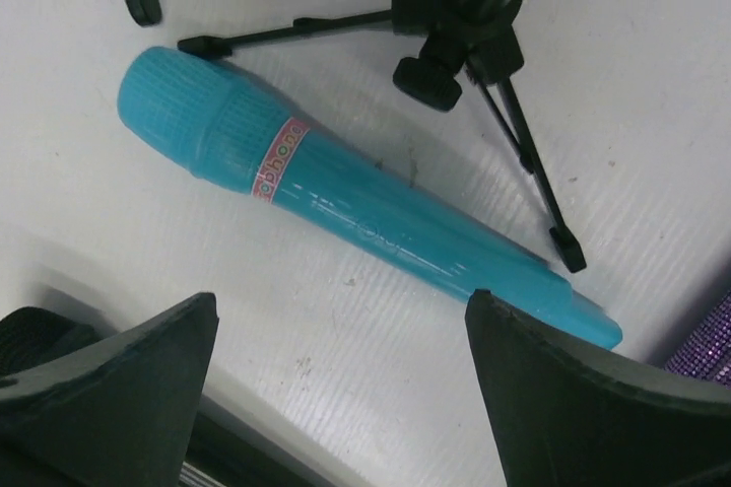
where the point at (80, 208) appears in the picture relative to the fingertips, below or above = Above.
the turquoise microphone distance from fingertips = 7.9 centimeters.
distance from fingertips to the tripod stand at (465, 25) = 9.1 centimeters.
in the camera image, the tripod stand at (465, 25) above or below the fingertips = Above.
